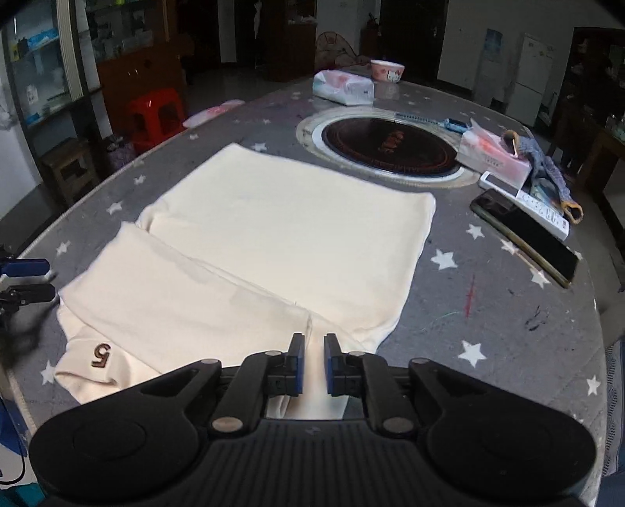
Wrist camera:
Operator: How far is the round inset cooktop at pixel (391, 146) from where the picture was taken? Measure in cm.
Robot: The camera is 43 cm from the round inset cooktop at pixel (391, 146).
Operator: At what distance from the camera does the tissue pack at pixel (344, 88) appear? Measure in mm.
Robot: Approximately 524 mm.
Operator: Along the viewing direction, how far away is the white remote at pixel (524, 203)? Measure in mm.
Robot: Roughly 317 mm from the viewpoint.
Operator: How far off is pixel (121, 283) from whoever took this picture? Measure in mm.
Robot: It's about 204 mm away.
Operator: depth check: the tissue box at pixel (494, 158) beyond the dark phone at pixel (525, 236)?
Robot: yes
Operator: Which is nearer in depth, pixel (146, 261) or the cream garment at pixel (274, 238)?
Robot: Pixel (146, 261) is in front.
